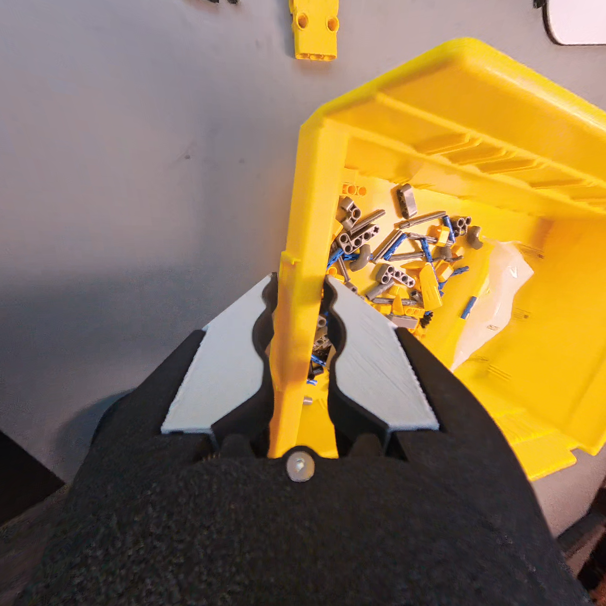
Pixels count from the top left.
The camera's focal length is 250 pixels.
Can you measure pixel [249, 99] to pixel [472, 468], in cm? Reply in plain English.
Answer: Taking depth into account, pixel [249, 99] and pixel [472, 468] are 17.8 cm apart.
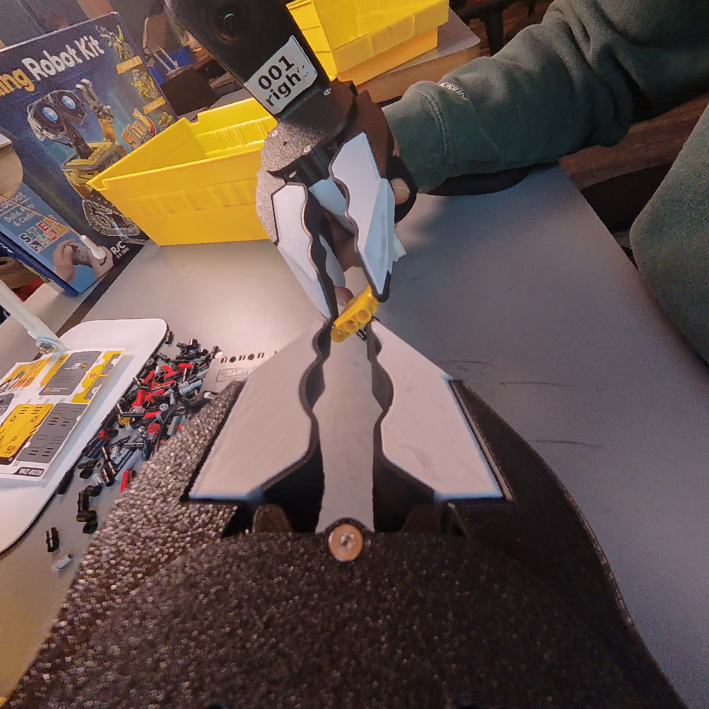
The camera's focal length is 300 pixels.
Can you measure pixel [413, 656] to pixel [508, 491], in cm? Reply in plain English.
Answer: Taking depth into account, pixel [413, 656] and pixel [508, 491] are 3.7 cm apart.
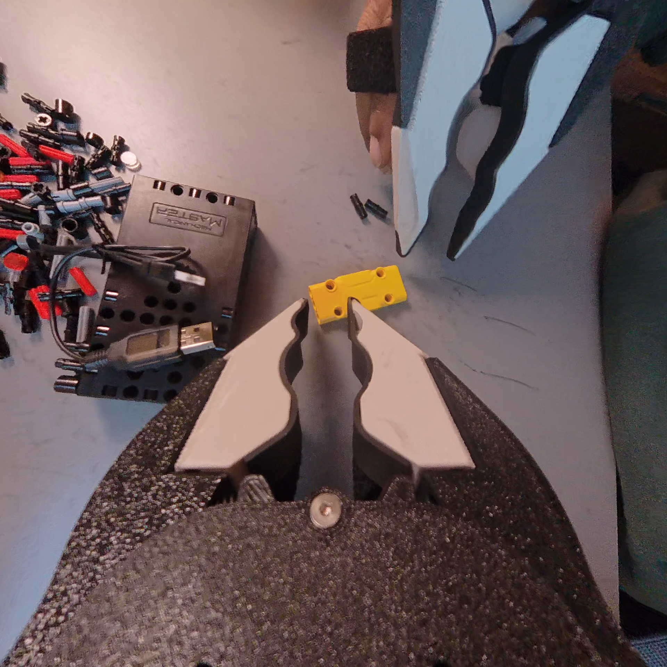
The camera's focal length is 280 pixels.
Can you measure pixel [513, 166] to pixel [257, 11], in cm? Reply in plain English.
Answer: Taking depth into account, pixel [513, 166] and pixel [257, 11] are 20.0 cm apart.
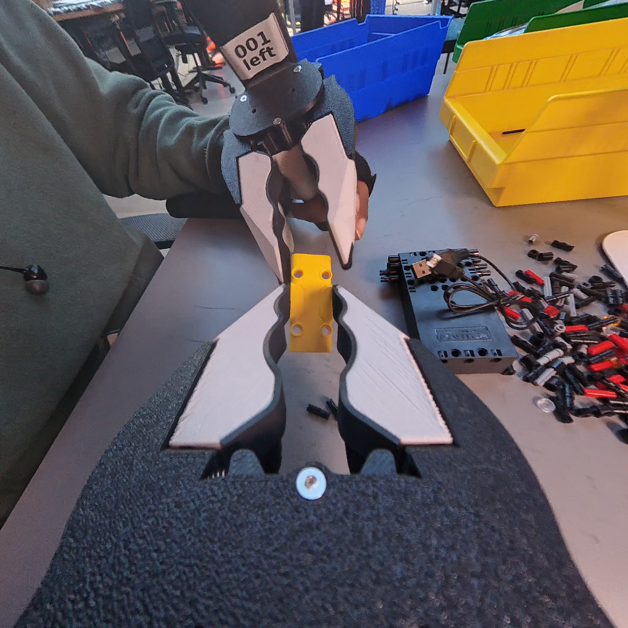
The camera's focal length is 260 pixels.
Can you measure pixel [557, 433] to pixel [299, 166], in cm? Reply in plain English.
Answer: Taking depth into account, pixel [557, 433] and pixel [299, 166] are 24.5 cm apart.
